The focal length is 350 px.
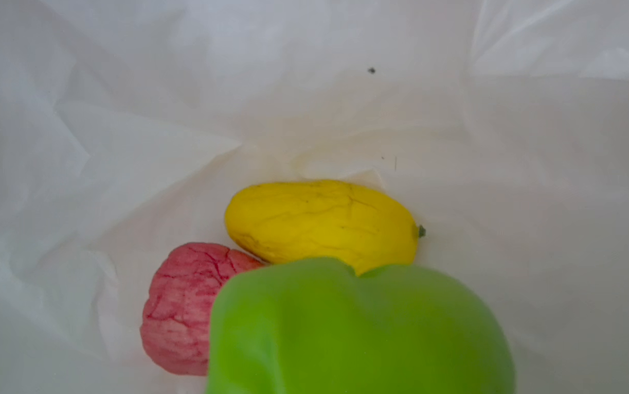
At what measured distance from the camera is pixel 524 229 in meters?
0.173

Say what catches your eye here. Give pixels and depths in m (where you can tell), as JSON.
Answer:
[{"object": "green fruit", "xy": [362, 370]}, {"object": "yellow fruit", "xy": [320, 220], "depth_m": 0.177}, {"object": "pink-red fruit", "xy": [181, 310], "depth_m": 0.183}]

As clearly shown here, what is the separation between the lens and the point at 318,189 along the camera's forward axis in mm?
192

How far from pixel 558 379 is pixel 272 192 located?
0.162 meters

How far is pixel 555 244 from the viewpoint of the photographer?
0.162 m

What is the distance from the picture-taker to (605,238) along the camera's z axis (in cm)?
15.3

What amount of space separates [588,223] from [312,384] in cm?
17.2

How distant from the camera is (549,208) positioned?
172 mm

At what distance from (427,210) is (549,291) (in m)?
0.074

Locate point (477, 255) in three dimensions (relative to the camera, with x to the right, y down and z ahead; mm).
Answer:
(89, 30, 178)

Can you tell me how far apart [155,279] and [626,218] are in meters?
0.244

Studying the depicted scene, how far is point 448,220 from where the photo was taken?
0.194 meters

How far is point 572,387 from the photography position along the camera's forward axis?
135mm

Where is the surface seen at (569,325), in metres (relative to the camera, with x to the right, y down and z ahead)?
(0.117, 0.055, 0.145)

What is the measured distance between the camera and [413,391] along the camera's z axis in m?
0.059
